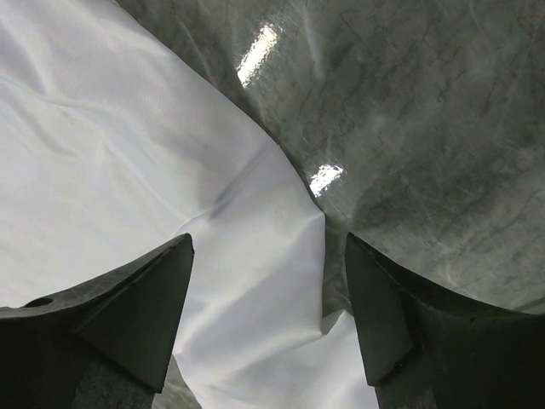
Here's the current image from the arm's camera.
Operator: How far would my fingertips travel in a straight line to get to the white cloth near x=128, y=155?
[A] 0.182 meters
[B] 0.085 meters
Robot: B
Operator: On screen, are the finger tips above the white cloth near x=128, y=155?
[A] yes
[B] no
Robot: B
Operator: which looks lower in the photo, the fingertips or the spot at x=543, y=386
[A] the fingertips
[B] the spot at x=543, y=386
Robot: B
